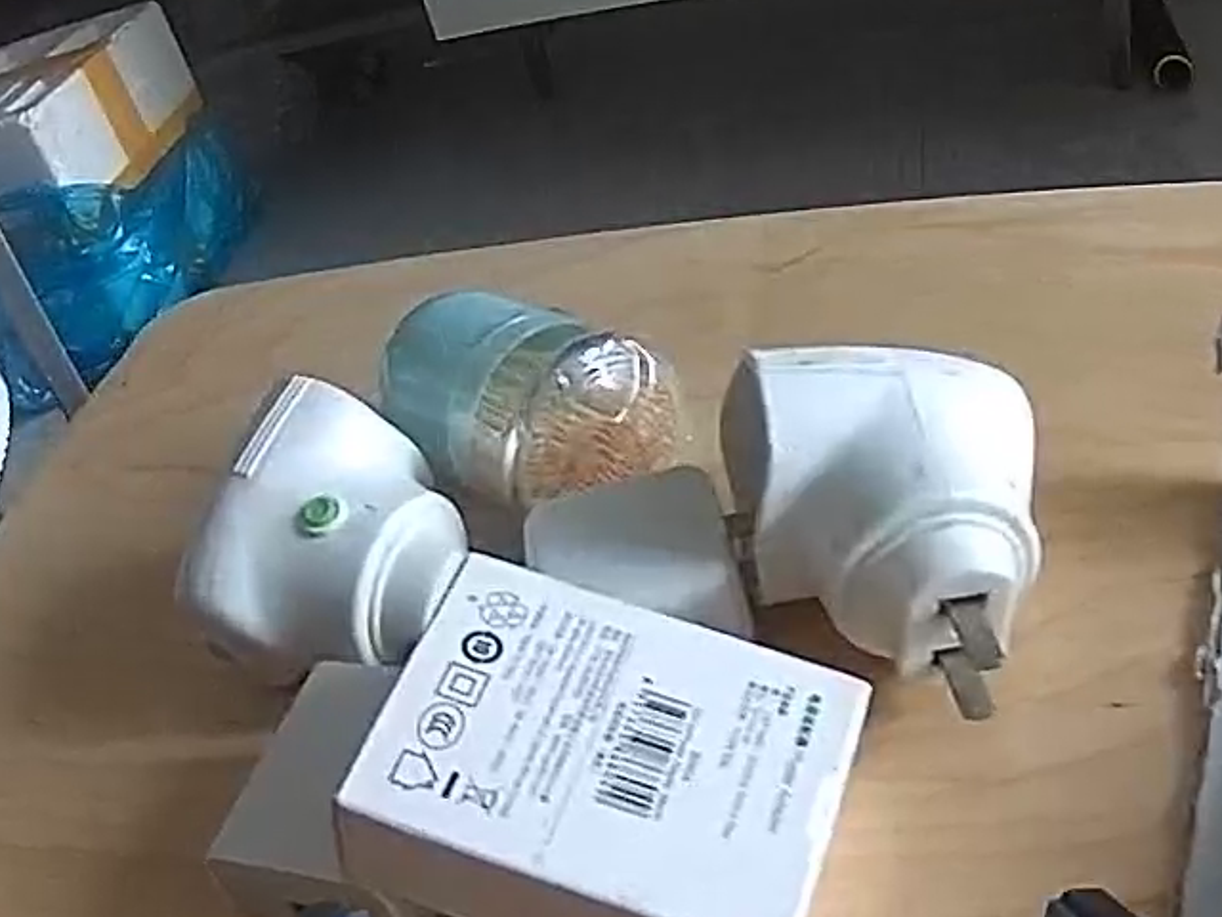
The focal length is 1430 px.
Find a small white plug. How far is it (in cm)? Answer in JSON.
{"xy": [883, 470], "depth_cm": 24.5}
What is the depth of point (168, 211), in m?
1.204
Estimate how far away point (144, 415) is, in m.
0.406
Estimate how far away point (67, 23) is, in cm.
122.6
